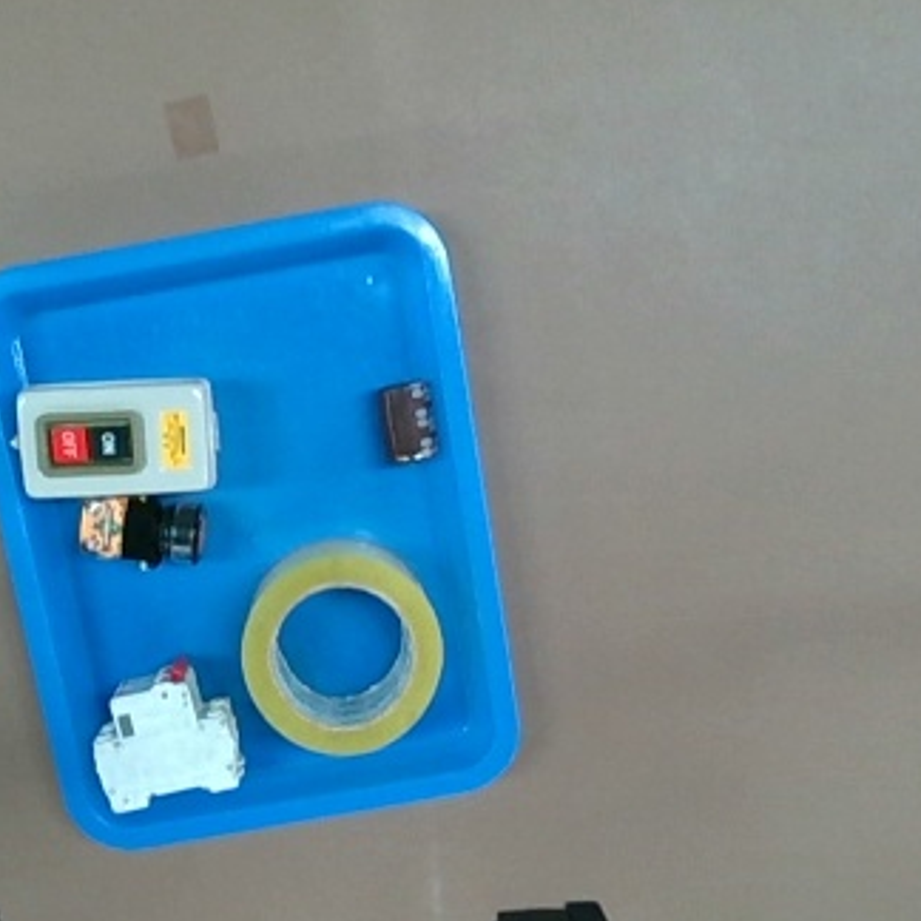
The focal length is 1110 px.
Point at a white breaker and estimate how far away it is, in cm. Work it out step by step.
Position in the image: (171, 746)
Edges: (96, 750), (234, 719)
Size in the image = sqrt((234 - 96)^2 + (750 - 719)^2) = 141 px
Physical size ≈ 8.0 cm
Distance = focal length * physical size / size in the image = 1110 * 8.0 / 141 = 63.0 cm
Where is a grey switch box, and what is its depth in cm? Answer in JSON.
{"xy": [115, 439], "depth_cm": 57.1}
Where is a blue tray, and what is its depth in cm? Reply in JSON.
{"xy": [453, 424], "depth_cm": 59.9}
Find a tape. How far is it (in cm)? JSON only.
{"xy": [345, 649], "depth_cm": 65.3}
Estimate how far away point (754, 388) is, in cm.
62.6
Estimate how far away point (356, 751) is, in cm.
61.4
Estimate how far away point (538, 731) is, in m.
0.665
